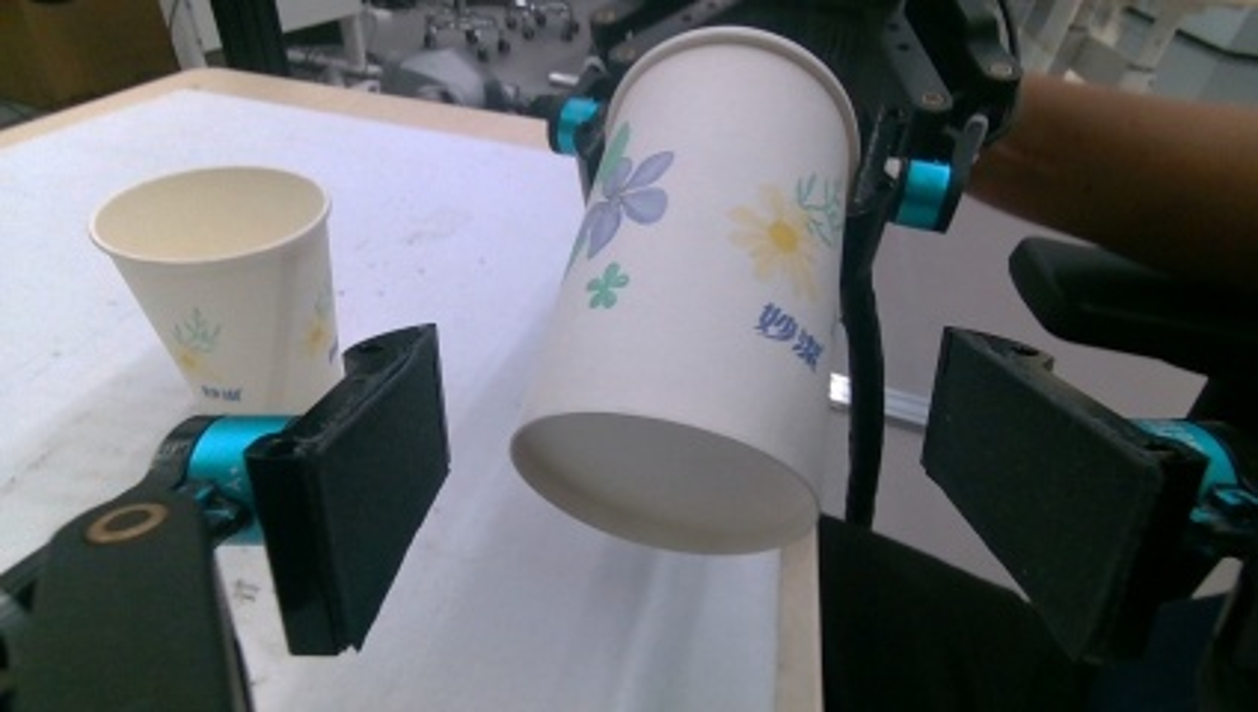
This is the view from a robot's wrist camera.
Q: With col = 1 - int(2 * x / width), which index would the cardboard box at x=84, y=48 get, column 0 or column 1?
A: Column 1.
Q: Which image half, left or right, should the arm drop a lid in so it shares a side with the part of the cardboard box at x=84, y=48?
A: Left.
